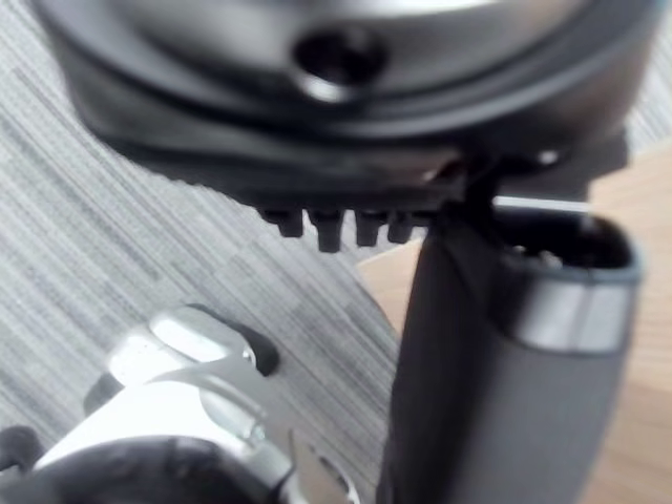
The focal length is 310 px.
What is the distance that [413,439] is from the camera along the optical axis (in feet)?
0.214

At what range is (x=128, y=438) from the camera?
91 millimetres

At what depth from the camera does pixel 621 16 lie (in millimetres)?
40

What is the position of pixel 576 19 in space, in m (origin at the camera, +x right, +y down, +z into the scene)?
(0.030, -0.034, 0.040)

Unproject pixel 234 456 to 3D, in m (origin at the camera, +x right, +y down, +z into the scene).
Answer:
(-0.037, 0.058, 0.099)

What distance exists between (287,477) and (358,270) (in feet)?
1.907

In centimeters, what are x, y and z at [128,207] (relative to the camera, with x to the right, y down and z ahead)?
(-38.9, -11.6, 54.5)

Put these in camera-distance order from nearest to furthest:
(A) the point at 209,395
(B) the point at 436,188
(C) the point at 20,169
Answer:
(B) the point at 436,188
(A) the point at 209,395
(C) the point at 20,169

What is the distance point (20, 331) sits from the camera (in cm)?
47.2

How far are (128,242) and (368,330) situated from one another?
47.6cm

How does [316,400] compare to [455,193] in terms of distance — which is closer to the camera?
[455,193]

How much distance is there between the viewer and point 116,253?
0.530m

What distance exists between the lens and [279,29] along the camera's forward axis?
40mm

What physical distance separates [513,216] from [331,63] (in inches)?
1.57

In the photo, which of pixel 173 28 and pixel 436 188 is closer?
pixel 173 28

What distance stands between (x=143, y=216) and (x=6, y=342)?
0.272m

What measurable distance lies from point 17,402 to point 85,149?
41.7 cm

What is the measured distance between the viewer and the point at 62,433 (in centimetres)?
47.7

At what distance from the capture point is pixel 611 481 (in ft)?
1.114

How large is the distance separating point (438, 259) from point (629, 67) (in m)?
0.042

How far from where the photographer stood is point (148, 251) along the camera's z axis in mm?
547

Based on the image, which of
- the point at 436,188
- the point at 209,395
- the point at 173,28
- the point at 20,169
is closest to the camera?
the point at 173,28
